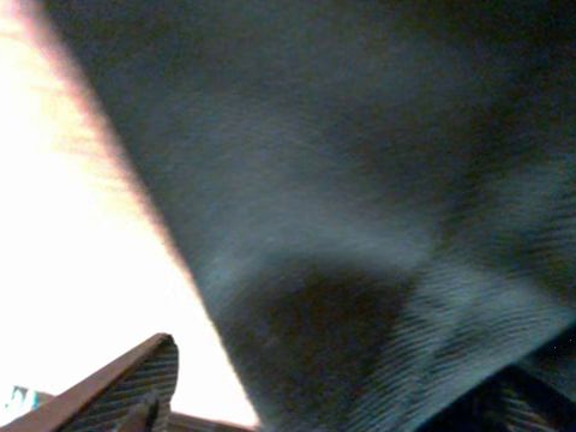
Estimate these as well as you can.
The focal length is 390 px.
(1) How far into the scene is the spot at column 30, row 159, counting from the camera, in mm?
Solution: Roughly 83mm
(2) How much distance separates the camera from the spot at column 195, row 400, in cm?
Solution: Roughly 26.3cm
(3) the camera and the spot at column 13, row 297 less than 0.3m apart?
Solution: Yes
